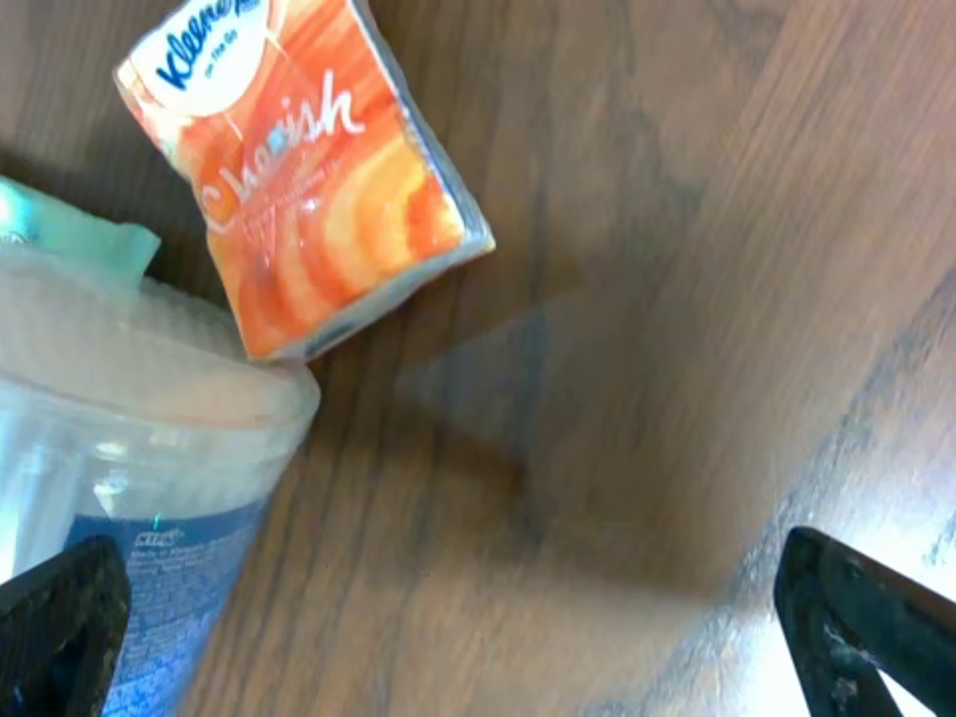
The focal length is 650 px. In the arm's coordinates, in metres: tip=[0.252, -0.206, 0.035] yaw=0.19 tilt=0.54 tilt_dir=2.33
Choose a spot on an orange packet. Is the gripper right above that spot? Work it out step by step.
Orange packet: at (261, 86)
Where the gripper would land: (508, 521)
Gap right in the image ~ -0.041 m
Gap up in the image ~ 0.087 m
Image right, in the arm's axes = (cos(yaw), sin(yaw)) = (cos(0.19), sin(0.19)) = (0.982, 0.189)
Image up, in the arm's axes = (-sin(yaw), cos(yaw)) = (-0.189, 0.982)
Move = gap right * image right + gap up * image up = -0.041 * (0.982, 0.189) + 0.087 * (-0.189, 0.982) = (-0.057, 0.078) m
New position = tip + move = (0.252, -0.206) + (-0.057, 0.078) = (0.195, -0.128) m
Length of the move = sqrt((-0.057)**2 + 0.078**2) = 0.097 m
Lined up (within 0.02 m)? 0.097 >= 0.02, so no
